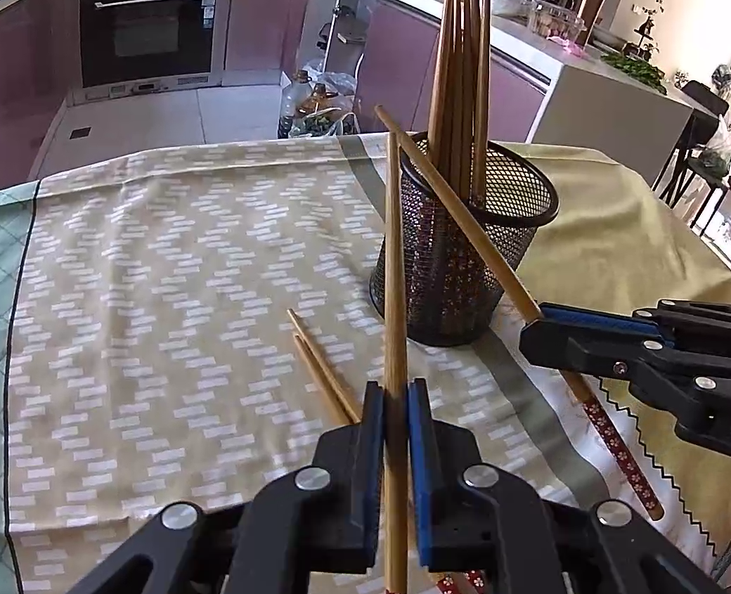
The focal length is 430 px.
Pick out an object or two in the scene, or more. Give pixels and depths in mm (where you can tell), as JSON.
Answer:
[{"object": "black mesh holder", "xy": [502, 222]}, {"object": "patterned tablecloth", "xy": [144, 285], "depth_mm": 238}, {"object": "oven", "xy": [147, 25], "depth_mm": 1688}, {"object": "chopstick", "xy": [393, 278], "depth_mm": 155}]

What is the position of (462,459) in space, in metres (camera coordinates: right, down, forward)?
(0.021, 0.036, 0.089)

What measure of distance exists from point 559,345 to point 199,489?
160mm

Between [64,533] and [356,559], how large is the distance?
0.514 ft

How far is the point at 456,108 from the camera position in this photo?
0.222m

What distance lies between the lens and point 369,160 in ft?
1.230

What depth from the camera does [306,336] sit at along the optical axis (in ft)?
0.768

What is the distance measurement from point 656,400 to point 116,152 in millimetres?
1959

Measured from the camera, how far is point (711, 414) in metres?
0.092

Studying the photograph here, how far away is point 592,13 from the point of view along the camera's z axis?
93.0 cm

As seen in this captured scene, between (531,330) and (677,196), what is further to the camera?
(677,196)

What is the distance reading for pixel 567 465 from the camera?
20.6 cm

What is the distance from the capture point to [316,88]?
4.970 ft

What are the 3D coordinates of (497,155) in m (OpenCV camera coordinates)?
(0.079, -0.085, 0.242)

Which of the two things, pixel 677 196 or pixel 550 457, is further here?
pixel 677 196

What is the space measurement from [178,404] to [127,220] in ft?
0.493

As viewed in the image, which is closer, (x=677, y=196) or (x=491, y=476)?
(x=491, y=476)

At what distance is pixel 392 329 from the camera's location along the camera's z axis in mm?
143
